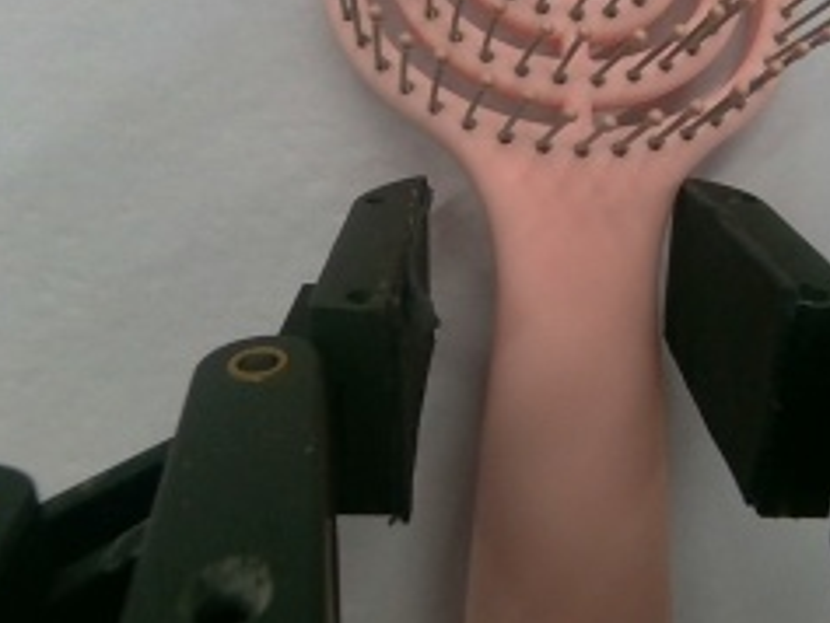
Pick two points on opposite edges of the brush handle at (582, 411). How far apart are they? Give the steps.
Actual span ≈ 2.1 cm
Endpoints: (485, 411), (663, 411)
Span in pixels = 663 − 485 = 178 px
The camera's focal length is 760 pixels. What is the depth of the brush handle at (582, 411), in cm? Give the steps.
Depth = focal length × actual span / span in pixels = 760 × 2.1 / 178 = 9.0 cm
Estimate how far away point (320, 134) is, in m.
0.117
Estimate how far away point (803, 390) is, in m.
0.071
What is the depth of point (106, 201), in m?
0.114
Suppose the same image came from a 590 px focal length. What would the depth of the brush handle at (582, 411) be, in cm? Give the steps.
Depth = focal length × actual span / span in pixels = 590 × 2.1 / 178 = 7.0 cm
